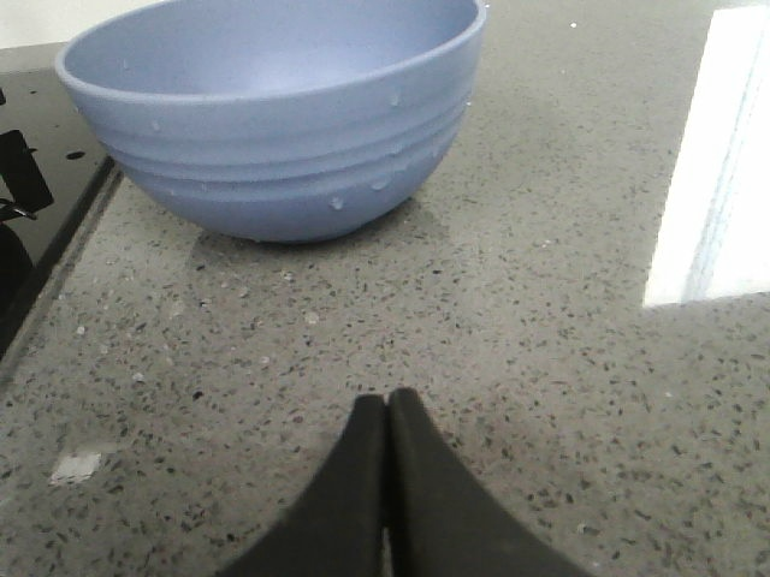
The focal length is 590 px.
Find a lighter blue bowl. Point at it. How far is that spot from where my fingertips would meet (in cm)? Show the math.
Where the fingertips would meet: at (393, 435), depth ≈ 11.7 cm
Lighter blue bowl: at (279, 120), depth ≈ 15.9 cm
Ahead = object depth - fingertip depth = 15.9 - 11.7 = 4.2 cm
Right of the fingertips ≈ -3.0 cm
Down from the fingertips ≈ -7.4 cm
Total distance = √(ahead² + right² + down²) = √(4.2² + (-3.0)² + (-7.4)²) = 9.0 cm
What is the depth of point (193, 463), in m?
0.154
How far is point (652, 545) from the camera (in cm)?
12.9
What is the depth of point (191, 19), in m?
0.253
